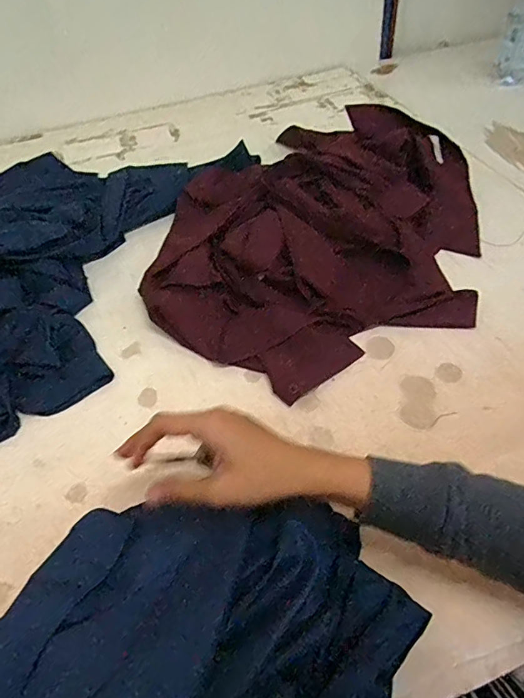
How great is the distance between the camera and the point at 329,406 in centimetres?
54.0

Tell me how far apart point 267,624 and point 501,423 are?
322 mm

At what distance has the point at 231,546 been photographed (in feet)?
1.27

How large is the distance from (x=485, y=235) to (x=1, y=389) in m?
0.70

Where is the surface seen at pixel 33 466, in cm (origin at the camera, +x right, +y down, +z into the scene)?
(-24.6, 12.7, 51.4)

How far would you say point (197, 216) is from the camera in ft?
2.36

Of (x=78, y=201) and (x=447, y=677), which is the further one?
(x=78, y=201)

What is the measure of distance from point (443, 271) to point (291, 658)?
512 mm

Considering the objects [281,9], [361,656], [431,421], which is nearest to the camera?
[361,656]

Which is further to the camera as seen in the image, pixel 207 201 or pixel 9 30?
pixel 9 30

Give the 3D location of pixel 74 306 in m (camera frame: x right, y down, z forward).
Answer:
(-0.257, -0.058, 0.657)

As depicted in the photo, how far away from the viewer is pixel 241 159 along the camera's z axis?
821 mm

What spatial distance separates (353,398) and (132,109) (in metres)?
0.93

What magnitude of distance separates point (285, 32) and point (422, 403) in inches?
47.14

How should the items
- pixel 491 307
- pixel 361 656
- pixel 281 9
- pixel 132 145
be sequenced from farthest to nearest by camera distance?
1. pixel 281 9
2. pixel 132 145
3. pixel 491 307
4. pixel 361 656

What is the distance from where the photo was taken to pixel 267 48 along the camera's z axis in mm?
1337

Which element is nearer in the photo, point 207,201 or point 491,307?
point 491,307

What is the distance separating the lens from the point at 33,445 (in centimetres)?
53.3

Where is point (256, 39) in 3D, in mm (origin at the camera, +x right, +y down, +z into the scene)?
(-17, -866, 1331)

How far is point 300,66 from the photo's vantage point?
1324 mm

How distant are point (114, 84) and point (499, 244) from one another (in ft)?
3.02

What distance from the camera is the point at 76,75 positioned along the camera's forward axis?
1085 mm

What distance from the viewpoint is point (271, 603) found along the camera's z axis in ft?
1.23
